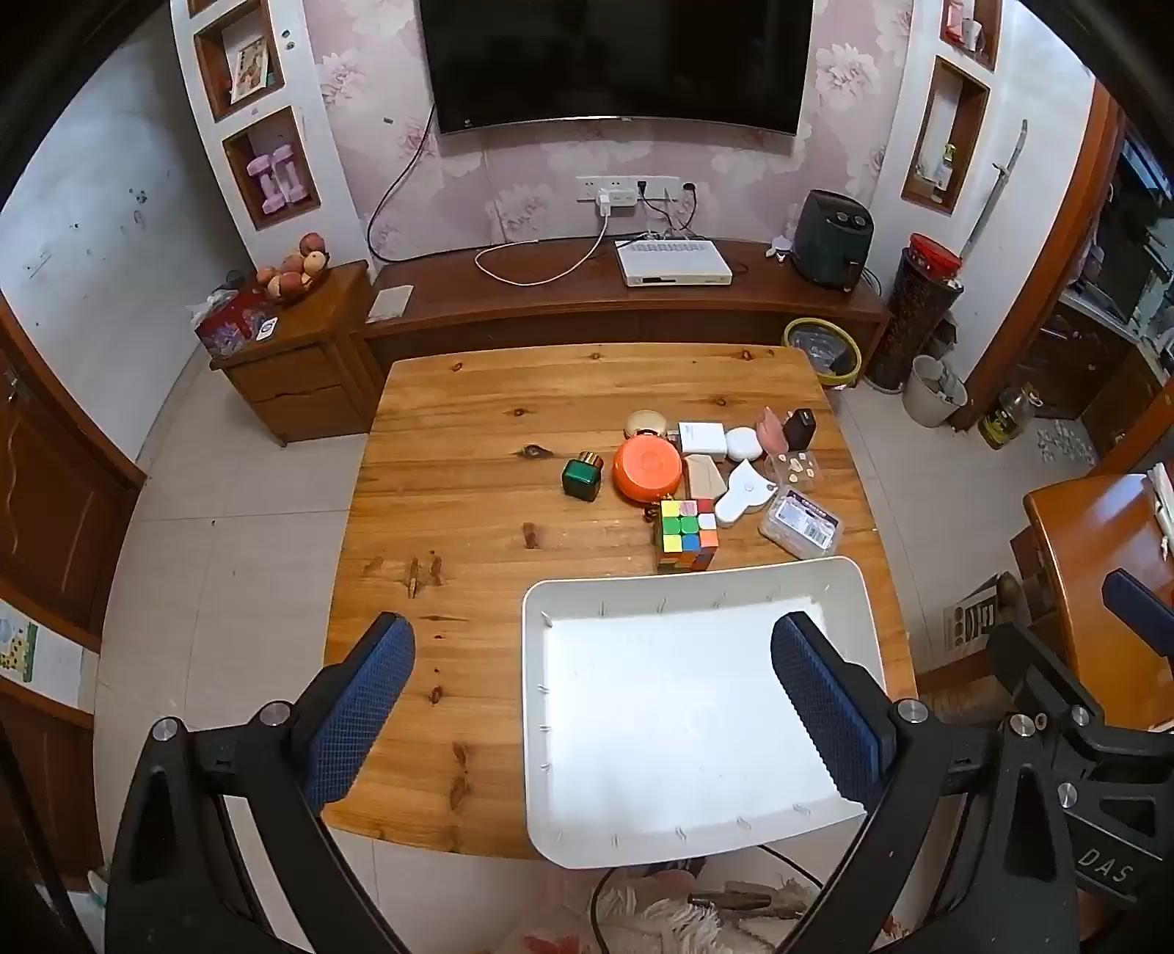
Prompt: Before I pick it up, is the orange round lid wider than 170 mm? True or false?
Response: false

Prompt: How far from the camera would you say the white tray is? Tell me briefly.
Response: It's about 365 mm away.

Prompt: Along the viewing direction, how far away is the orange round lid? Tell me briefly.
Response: Depth: 475 mm.

